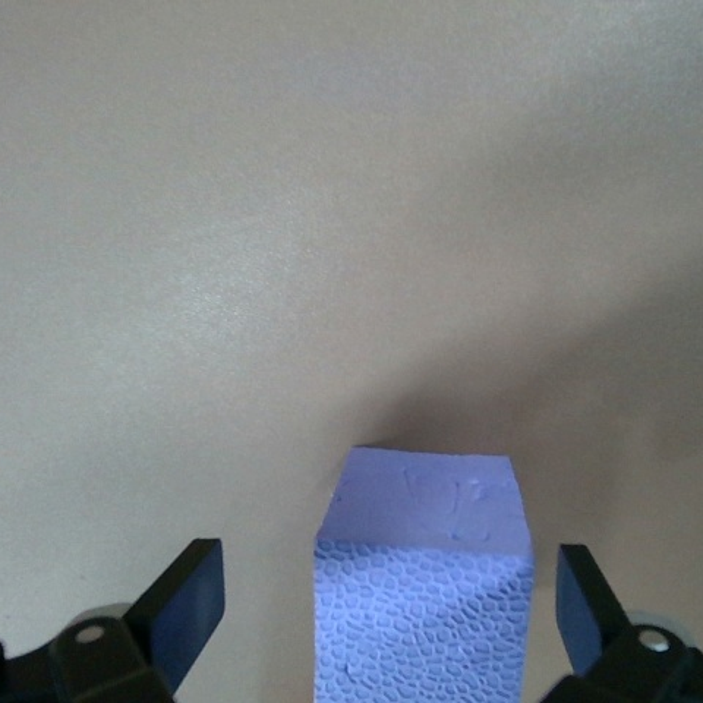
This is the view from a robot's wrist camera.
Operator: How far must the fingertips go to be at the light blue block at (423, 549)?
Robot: around 21 mm
